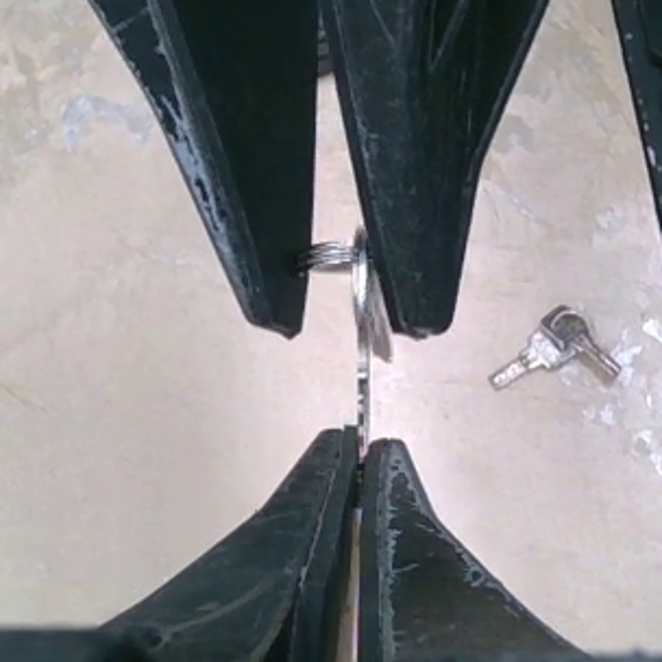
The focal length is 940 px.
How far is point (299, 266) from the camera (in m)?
0.15
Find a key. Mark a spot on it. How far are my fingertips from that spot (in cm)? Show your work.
Where the fingertips would meet: pixel (362, 458), depth ≈ 14.8 cm
Key: pixel (569, 323), depth ≈ 41.9 cm
Forward = object depth − fingertip depth = 41.9 − 14.8 = 27.1 cm
Right of the fingertips ≈ 7.8 cm
Down from the fingertips ≈ -1.6 cm
Total distance = √(forward² + right² + down²) = √(27.1² + 7.8² + (-1.6)²) = 28.2 cm
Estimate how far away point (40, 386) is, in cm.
44.0
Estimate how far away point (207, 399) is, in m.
0.43
